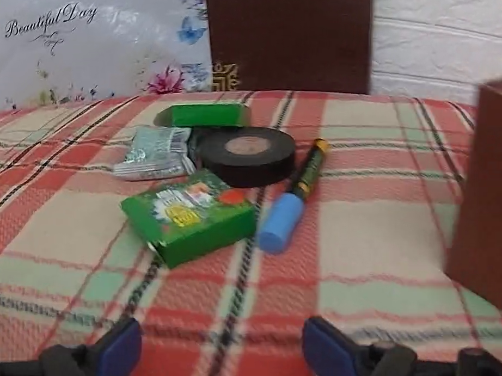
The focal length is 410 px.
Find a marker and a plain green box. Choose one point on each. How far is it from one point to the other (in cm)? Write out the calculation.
Marker: pixel (291, 197), depth ≈ 25.0 cm
Plain green box: pixel (203, 115), depth ≈ 33.3 cm
Offset in the image plane ≈ 9.7 cm
Depth offset = 33.3 − 25.0 = 8.3 cm
Distance = √(offset in the image plane² + depth offset²) = √(9.7² + 8.3²) = 12.8 cm
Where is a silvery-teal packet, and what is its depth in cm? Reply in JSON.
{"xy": [157, 153], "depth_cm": 30.8}
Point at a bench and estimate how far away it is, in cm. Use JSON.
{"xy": [289, 1], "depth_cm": 43.5}
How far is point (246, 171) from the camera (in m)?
0.289
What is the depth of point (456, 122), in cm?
36.8
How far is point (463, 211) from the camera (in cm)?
17.8
